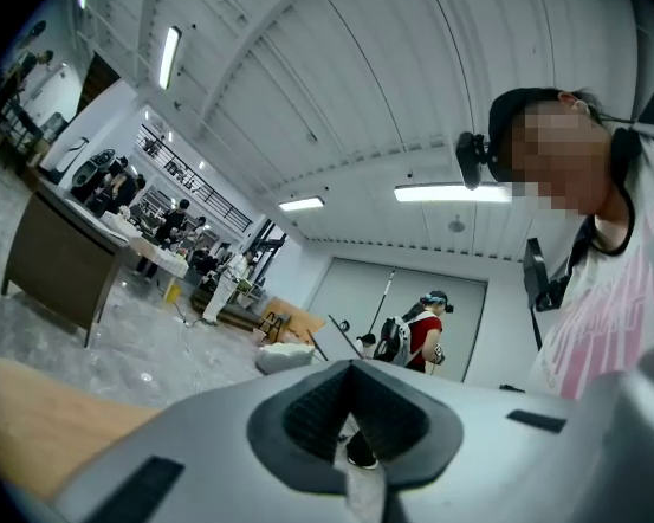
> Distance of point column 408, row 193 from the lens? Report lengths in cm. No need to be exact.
It's 157 centimetres away.
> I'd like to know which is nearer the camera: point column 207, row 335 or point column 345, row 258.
Point column 207, row 335.
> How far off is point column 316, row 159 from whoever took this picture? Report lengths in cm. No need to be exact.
It's 219 centimetres away.
